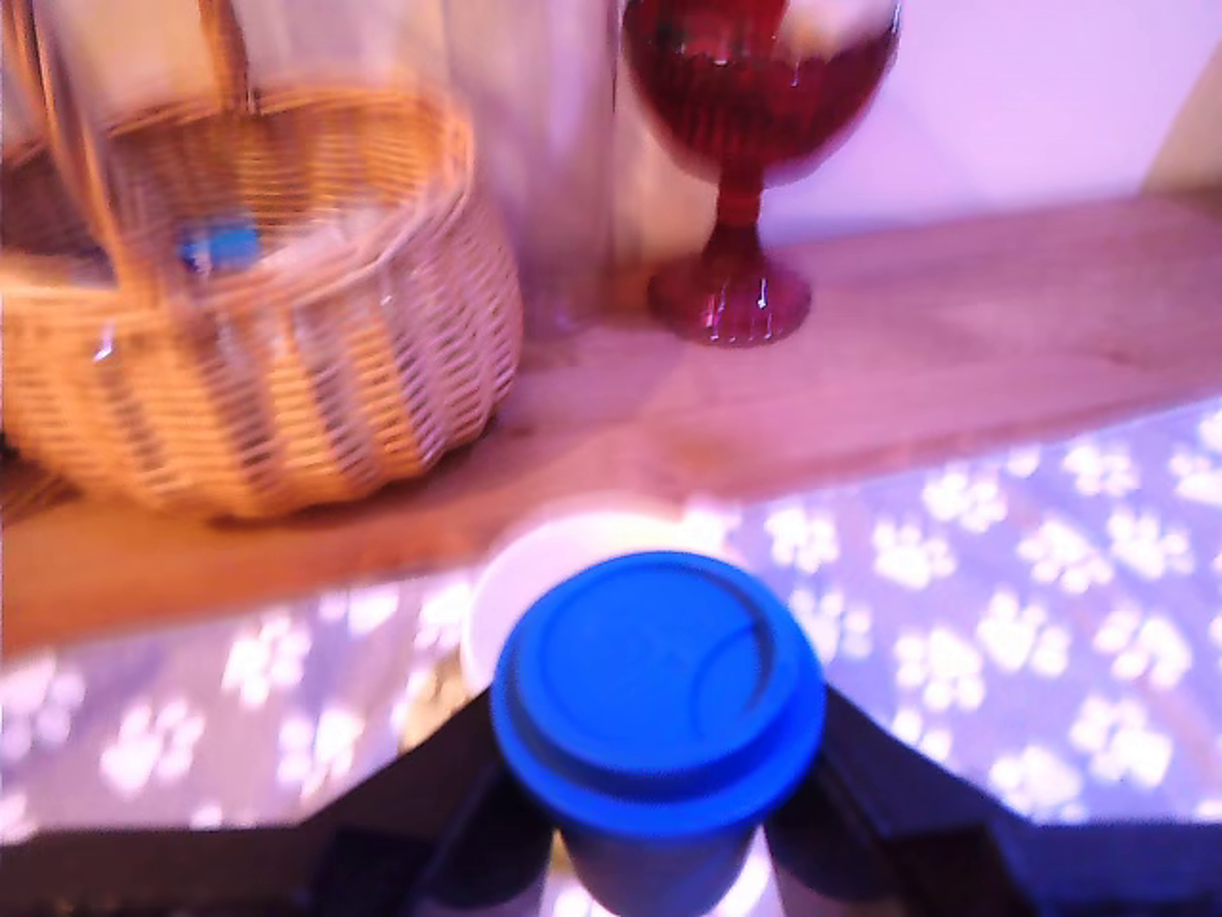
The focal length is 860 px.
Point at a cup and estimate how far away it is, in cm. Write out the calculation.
Position in the image: (659, 696)
Endpoints: (577, 576), (749, 847)
Size in the image = √((749 - 577)² + (847 - 576)²) = 321 px
Real size ≈ 3.4 cm
Distance from the camera = focal length · real size / size in the image = 860 · 3.4 / 321 = 9.1 cm
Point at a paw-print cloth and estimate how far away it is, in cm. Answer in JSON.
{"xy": [1016, 606], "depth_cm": 32.9}
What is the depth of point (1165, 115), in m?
0.538
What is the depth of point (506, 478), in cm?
38.5
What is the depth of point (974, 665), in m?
0.312
